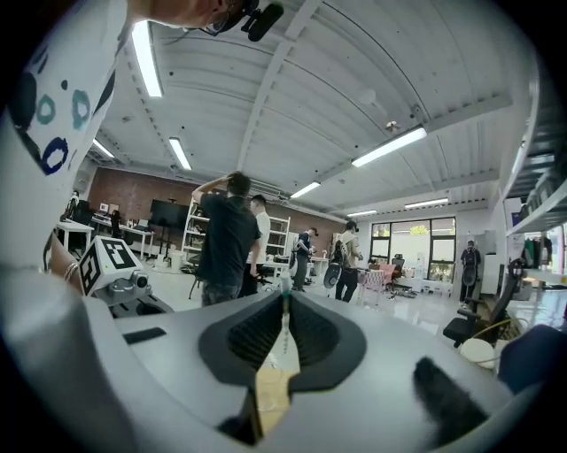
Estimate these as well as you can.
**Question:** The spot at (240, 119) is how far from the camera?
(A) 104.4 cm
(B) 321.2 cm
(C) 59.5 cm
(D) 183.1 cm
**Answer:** D

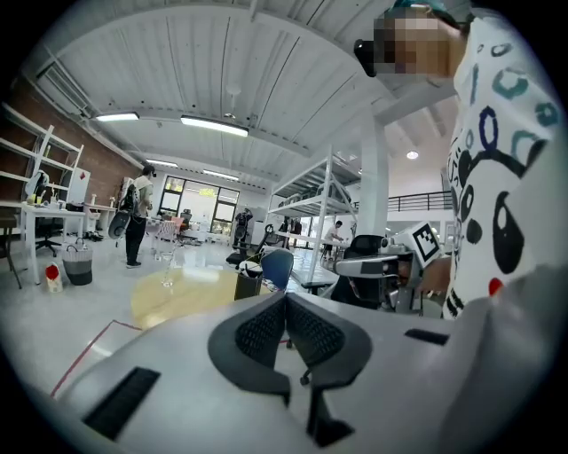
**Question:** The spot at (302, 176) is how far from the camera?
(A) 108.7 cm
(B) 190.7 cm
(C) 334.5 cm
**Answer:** B

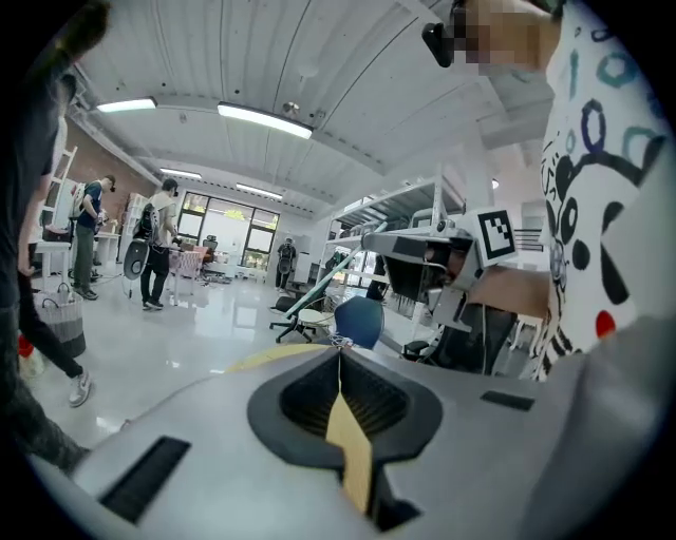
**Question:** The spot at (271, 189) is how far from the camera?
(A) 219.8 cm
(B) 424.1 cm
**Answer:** B

